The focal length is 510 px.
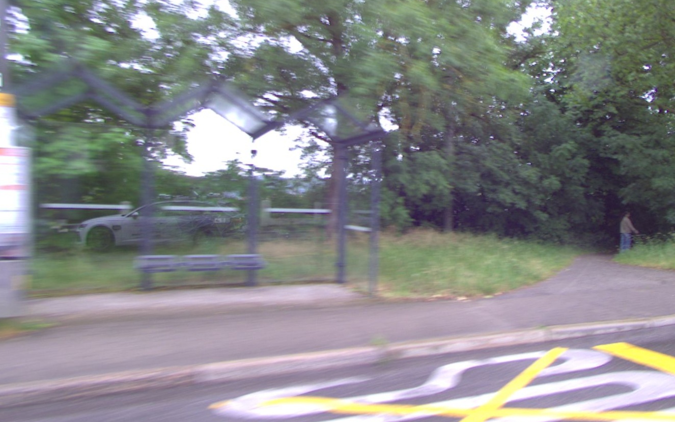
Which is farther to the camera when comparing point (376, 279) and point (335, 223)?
point (335, 223)

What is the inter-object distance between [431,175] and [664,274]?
242 inches

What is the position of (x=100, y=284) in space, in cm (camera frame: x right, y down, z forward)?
(-354, 107, 790)

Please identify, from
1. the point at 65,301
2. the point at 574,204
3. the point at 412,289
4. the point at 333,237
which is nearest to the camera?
the point at 65,301

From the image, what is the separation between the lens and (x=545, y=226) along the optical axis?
18.0m

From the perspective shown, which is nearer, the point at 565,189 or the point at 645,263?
the point at 645,263

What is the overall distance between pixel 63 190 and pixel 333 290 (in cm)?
564

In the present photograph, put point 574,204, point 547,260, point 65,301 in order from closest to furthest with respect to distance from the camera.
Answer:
point 65,301 < point 547,260 < point 574,204

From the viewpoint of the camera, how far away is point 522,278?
28.1ft

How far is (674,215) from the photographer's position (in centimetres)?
1472

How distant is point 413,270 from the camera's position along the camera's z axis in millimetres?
8147

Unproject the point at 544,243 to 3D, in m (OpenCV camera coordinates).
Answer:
(6.92, 1.04, 16.37)

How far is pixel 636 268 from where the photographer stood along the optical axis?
10530mm

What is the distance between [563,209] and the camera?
21267 millimetres

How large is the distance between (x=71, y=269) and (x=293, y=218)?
5.18 m

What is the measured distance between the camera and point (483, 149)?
51.3ft

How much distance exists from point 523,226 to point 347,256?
14.4m

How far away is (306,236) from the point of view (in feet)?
41.0

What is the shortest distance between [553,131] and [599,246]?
564 cm

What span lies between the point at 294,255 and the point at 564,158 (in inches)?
429

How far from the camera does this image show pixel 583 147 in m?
18.4

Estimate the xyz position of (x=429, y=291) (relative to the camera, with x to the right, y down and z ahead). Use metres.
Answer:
(1.40, 1.17, 7.53)

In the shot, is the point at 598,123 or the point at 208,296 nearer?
the point at 208,296
